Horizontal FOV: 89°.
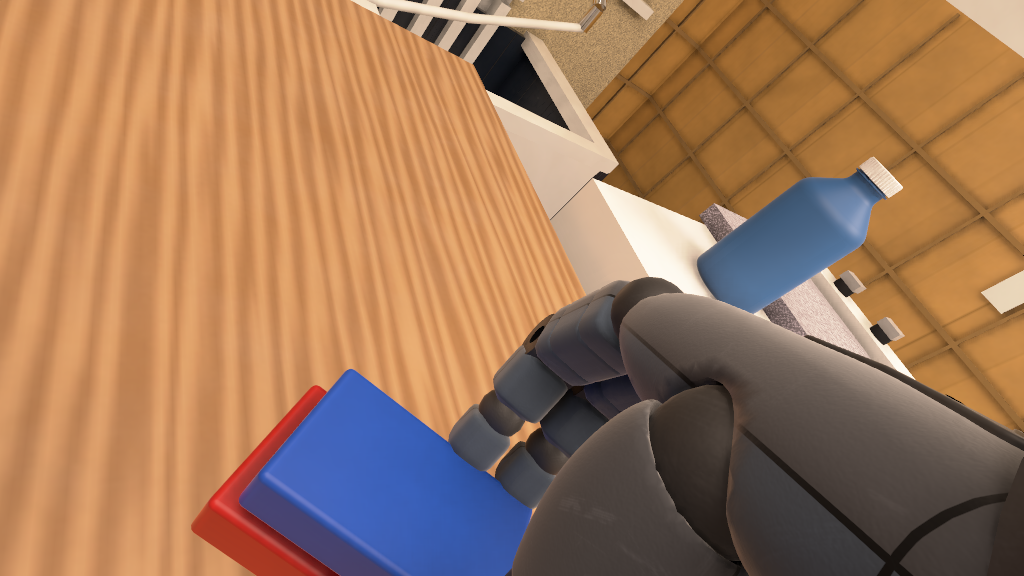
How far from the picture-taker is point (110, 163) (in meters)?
0.295

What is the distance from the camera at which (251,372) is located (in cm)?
27.4

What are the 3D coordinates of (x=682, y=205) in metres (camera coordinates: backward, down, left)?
(-2.413, -0.382, -0.789)

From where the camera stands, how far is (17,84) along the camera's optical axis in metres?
0.288

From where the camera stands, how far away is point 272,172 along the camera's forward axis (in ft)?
1.216

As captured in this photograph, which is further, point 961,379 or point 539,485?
point 961,379

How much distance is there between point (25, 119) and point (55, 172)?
0.038 metres

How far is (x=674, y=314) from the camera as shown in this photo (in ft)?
0.307

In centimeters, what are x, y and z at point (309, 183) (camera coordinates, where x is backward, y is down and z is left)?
(-38.8, -7.8, 15.1)

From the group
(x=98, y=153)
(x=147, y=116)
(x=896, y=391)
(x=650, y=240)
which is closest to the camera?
(x=896, y=391)

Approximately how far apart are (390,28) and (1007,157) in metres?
1.957

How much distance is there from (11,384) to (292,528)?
0.568ft

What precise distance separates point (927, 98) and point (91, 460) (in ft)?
7.724

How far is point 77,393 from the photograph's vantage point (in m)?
0.221

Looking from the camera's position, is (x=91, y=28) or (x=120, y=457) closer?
(x=120, y=457)

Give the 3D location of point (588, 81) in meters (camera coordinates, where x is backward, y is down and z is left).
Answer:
(-2.296, -0.910, -0.337)

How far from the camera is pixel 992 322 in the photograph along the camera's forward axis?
5.264ft

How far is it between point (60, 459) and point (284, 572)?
0.466 ft

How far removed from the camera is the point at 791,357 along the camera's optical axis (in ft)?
0.222

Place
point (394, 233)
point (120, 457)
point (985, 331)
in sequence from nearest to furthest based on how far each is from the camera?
point (120, 457), point (394, 233), point (985, 331)

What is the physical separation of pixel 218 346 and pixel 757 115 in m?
2.383

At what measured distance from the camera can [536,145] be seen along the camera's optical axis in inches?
59.39

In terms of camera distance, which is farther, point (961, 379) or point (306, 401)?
point (961, 379)
